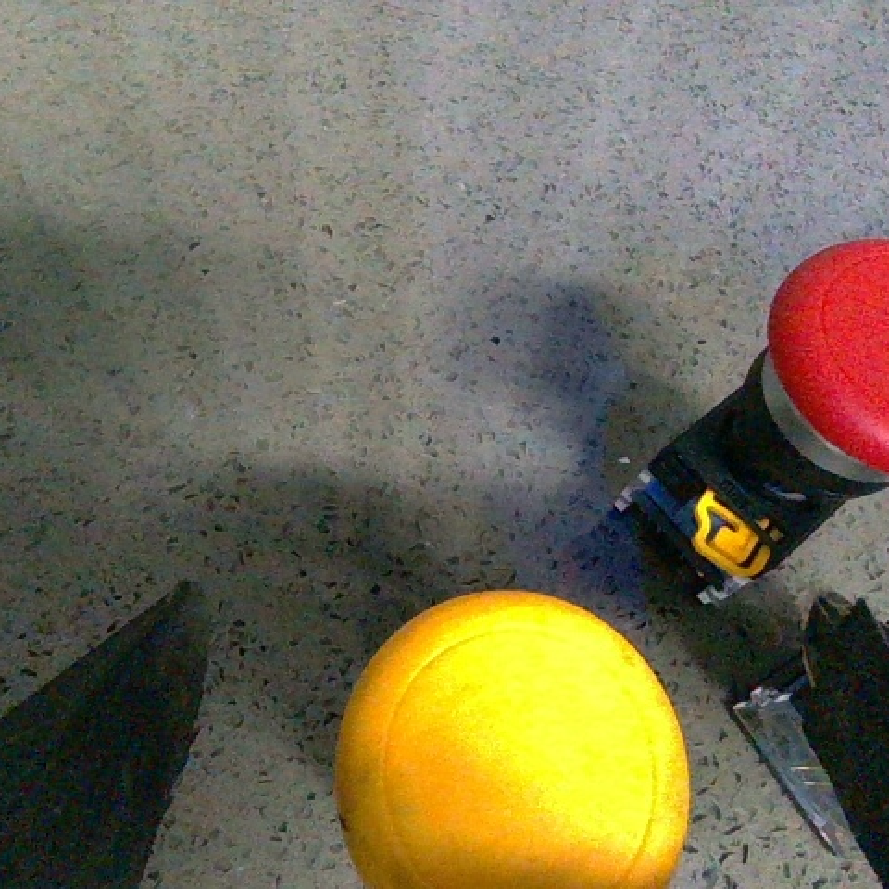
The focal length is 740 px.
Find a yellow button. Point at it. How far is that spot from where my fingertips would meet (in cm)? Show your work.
Where the fingertips would meet: at (501, 611), depth ≈ 10.2 cm
Yellow button: at (513, 758), depth ≈ 7.4 cm
Ahead = object depth - fingertip depth = 7.4 - 10.2 = -2.8 cm
Right of the fingertips ≈ -0.1 cm
Down from the fingertips ≈ 0.9 cm
Total distance = √(ahead² + right² + down²) = √((-2.8)² + (-0.1)² + 0.9²) = 2.9 cm
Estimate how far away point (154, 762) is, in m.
0.085
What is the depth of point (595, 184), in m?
0.209
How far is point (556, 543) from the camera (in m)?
0.163
